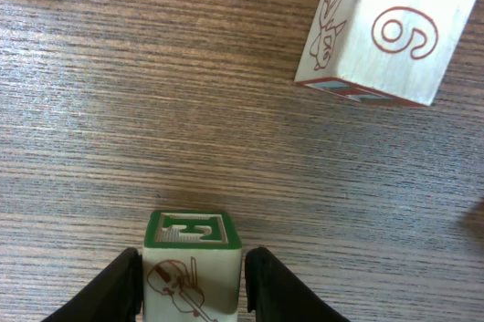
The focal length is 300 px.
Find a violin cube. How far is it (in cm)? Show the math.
Pixel: (193, 253)
Opposite edges: (143, 266), (240, 266)
Span in the image = 240 − 143 = 97 px
Real span ≈ 2.8 cm
Depth = focal length × real span / span in the image = 300 × 2.8 / 97 = 8.7 cm
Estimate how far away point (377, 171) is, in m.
0.117
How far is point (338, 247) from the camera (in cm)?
12.2
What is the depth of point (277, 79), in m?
0.109
